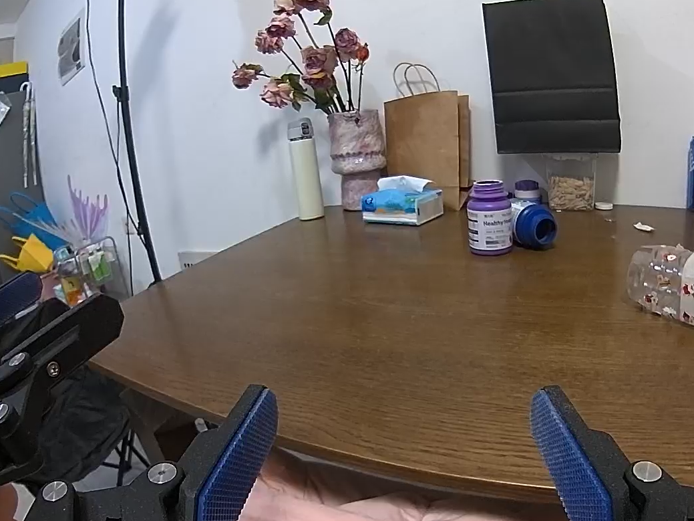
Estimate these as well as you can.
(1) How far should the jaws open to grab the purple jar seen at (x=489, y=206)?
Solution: That'd be about 6.1 cm.
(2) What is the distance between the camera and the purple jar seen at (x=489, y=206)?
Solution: 54.5 cm or so.
